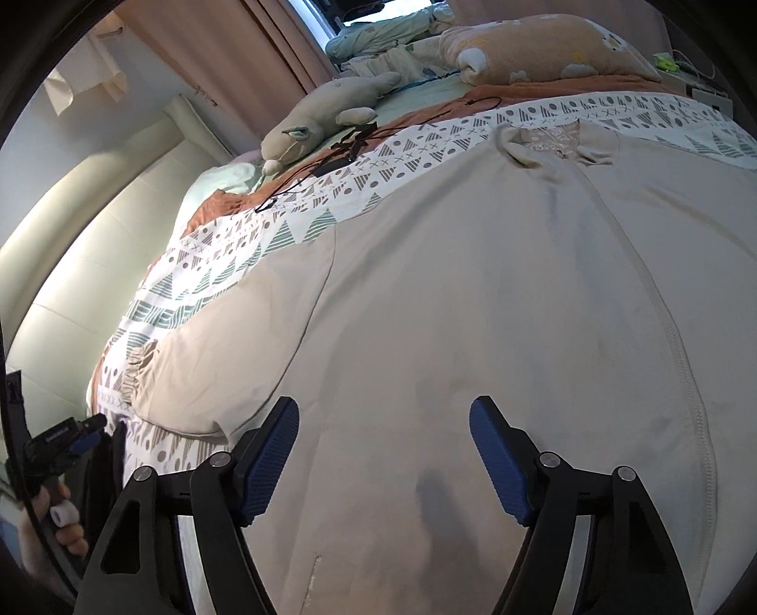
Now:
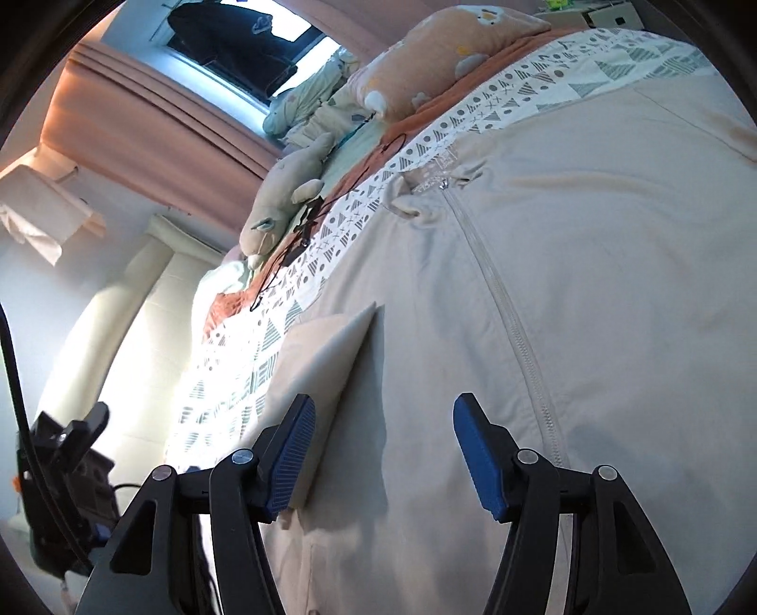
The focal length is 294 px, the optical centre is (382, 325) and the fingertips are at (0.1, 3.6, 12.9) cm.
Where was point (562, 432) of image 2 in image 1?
[712, 443]
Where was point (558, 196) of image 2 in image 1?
[689, 220]
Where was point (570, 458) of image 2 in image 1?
[715, 470]
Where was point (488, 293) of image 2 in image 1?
[636, 275]
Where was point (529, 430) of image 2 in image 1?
[685, 435]
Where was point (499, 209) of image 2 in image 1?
[632, 202]
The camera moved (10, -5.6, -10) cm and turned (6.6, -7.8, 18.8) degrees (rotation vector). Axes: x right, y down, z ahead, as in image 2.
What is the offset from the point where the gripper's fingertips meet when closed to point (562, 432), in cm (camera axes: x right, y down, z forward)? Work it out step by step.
Match in image 1: (712, 443)
Lens distortion: too large to triangulate
Depth by eye ≈ 14.1 cm
Right of the camera ≈ 10.7 cm
Down from the camera ≈ 6.3 cm
Offset = (right, down, depth) − fingertips = (10.7, 6.3, 14.1) − (0.1, 3.6, 12.9) = (10.6, 2.7, 1.2) cm
Would closing now pinch that exact spot? no
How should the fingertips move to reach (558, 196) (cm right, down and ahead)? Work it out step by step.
Match in image 1: (689, 220)
Lens distortion: too large to triangulate
Depth by eye ≈ 22.0 cm
Right of the camera ≈ 16.6 cm
Down from the camera ≈ -12.3 cm
Offset = (right, down, depth) − fingertips = (16.6, -12.3, 22.0) − (0.1, 3.6, 12.9) = (16.5, -15.9, 9.1) cm
Would closing now pinch that exact spot? no
